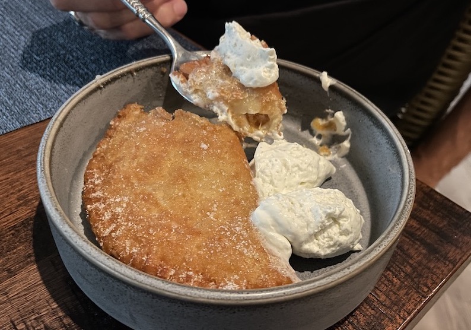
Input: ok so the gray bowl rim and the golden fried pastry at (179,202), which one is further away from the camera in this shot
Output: The golden fried pastry is the more distant one.
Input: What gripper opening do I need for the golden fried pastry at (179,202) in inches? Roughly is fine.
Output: Probably around 3 inches.
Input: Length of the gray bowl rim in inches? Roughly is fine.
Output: close to 6 inches
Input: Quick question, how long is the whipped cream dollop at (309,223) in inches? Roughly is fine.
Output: 2 inches end to end.
